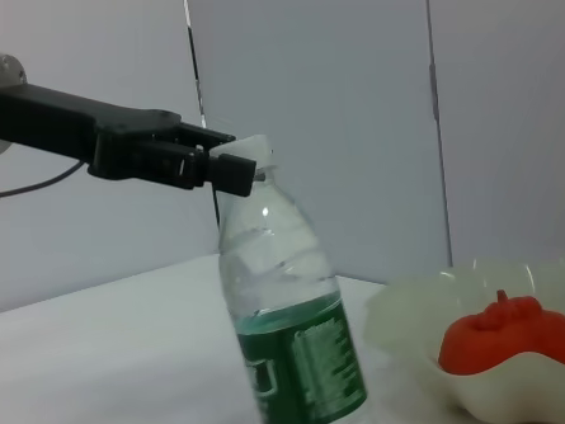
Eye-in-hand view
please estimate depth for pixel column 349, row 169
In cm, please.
Around 78.0 centimeters.
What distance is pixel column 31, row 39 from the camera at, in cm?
Somewhere near 87.3 centimeters.
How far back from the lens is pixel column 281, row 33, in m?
The camera is 0.824 meters from pixel column 281, row 33.
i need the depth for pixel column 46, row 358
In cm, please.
Maybe 70.0 centimeters.
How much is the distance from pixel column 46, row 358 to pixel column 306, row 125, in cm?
I get 35.3 centimeters.
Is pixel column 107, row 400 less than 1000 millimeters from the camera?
yep
